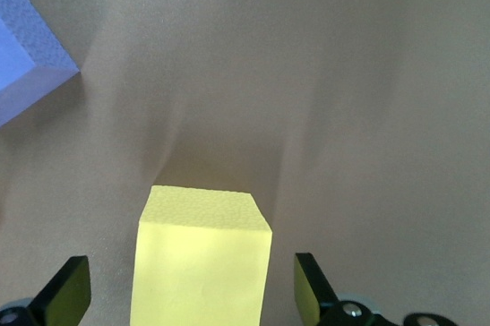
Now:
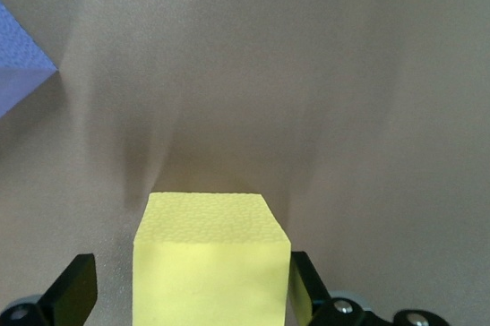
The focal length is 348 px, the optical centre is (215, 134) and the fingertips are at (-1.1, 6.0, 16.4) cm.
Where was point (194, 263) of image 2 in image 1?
[189, 244]
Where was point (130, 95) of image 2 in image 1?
[141, 97]
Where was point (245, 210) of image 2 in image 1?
[235, 205]
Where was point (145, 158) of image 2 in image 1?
[150, 154]
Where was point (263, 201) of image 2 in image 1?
[252, 199]
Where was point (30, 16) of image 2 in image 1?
[60, 23]
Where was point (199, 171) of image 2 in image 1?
[197, 170]
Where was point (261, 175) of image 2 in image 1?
[252, 176]
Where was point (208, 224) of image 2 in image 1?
[202, 213]
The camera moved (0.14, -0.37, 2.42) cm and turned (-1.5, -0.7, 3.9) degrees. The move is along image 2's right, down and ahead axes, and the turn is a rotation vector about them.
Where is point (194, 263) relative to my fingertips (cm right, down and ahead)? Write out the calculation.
Same point in image 1: (189, 244)
Lens distortion: small
With the camera's turn undone = (189, 244) rotated by (1.5, 0.7, -3.9) degrees = (201, 235)
Parallax in y = 235 - 263 = -28 px
Pixels from centre = 235 - 134 = 101 px
Depth = (focal length * move down - pixels from centre * move ahead) / parallax = (348 * (-0.37) - 101 * 2.42) / (-28) = (-128.76 - 244.42) / (-28) = -373.18 / (-28) = 13.3 cm
Right of the camera = (x - centre x) * depth / focal length = (194 - 215) * 13.3 / 348 = -0.8 cm
Down from the camera = (y - centre y) * depth / focal length = (263 - 134) * 13.3 / 348 = 4.9 cm
Offset = (right, down, depth) - fingertips = (-0.8, 4.9, 13.3) - (-1.1, 6.0, 16.4) = (0.3, -1.1, -3.1) cm
Between the fingers? maybe
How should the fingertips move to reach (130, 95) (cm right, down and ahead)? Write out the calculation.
Same point in image 1: (141, 97)
Lens distortion: small
With the camera's turn undone = (141, 97) rotated by (1.5, 0.7, -3.9) degrees = (143, 93)
Parallax in x = 143 - 130 = 13 px
Pixels from centre = 143 - 215 = -72 px
Depth = (focal length * move right - pixels from centre * move ahead) / parallax = (348 * 0.14 - (-72) * 2.42) / 13 = (48.72 - (-174.24)) / 13 = 222.96 / 13 = 17.2 cm
Right of the camera = (x - centre x) * depth / focal length = (130 - 215) * 17.2 / 348 = -4.2 cm
Down from the camera = (y - centre y) * depth / focal length = (95 - 134) * 17.2 / 348 = -1.9 cm
Offset = (right, down, depth) - fingertips = (-4.2, -1.9, 17.2) - (-1.1, 6.0, 16.4) = (-3.1, -7.9, 0.8) cm
Between the fingers? no
